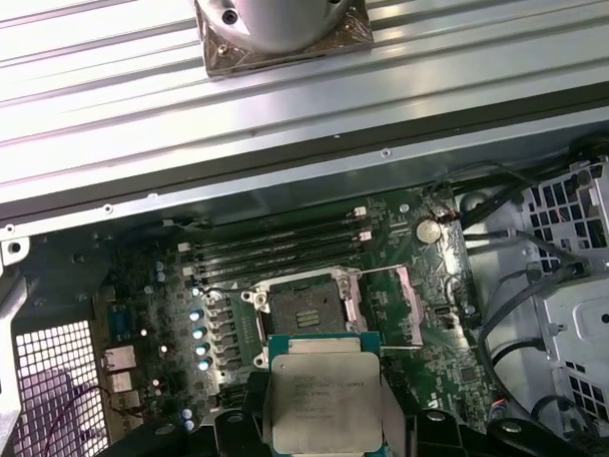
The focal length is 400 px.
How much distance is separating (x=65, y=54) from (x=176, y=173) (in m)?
0.289

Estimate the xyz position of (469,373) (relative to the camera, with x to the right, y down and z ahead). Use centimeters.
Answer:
(13.6, 12.0, 32.5)

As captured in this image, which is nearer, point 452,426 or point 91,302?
point 452,426

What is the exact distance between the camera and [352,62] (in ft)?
1.241

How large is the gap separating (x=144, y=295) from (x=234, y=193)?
19.0 centimetres

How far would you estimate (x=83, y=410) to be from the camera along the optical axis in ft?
0.887

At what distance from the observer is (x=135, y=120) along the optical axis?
0.376 metres

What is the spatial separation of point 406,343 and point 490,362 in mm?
69

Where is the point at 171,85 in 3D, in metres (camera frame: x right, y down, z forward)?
(-0.127, -0.136, 0.379)

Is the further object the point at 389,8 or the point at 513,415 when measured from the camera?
the point at 389,8

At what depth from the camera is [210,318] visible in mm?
333

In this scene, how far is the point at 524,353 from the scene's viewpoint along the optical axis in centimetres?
34.0

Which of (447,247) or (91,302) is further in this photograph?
(447,247)

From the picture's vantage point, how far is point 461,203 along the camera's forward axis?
35.7 centimetres

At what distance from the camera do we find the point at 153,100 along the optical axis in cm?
37.7

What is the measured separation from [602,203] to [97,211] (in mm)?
303

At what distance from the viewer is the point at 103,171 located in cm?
37.2

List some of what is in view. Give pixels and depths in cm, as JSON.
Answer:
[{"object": "cpu", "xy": [326, 400], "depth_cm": 15.3}]
